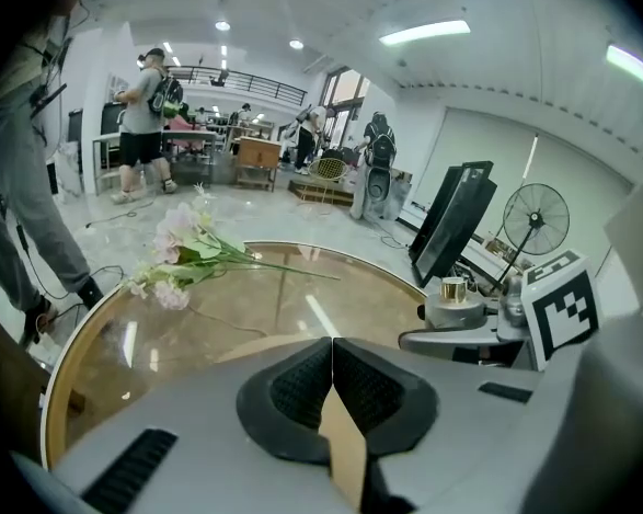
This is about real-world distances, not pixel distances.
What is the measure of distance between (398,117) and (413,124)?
0.448 metres

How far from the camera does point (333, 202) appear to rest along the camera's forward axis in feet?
9.314

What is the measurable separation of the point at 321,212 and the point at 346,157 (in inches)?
83.01

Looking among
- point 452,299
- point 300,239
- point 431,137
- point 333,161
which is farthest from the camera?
point 333,161

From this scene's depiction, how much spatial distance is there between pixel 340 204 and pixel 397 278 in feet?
9.063

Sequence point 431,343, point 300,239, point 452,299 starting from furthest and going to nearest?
point 300,239, point 452,299, point 431,343

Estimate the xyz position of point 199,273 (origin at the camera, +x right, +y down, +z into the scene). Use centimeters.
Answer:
(-15.3, 2.1, 18.3)

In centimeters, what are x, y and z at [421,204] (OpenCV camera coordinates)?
(194.5, -103.8, 283.0)

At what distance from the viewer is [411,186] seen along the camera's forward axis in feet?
9.096

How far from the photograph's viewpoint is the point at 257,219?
1.494 metres

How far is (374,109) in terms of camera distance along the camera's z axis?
314.4 cm

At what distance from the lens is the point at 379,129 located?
1701mm

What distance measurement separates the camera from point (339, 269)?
14.39 inches

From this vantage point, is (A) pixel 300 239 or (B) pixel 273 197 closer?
(A) pixel 300 239

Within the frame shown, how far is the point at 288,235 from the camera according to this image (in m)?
1.386

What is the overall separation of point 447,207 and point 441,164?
217.6 cm

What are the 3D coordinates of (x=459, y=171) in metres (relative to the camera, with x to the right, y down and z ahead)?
(1.139, -0.717, 1.020)

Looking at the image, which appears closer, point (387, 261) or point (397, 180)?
point (387, 261)

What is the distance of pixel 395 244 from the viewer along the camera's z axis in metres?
1.891

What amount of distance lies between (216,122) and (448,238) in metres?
8.597

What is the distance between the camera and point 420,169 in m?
2.640

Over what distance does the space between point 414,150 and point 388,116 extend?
118.0 centimetres

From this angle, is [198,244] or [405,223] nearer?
[198,244]
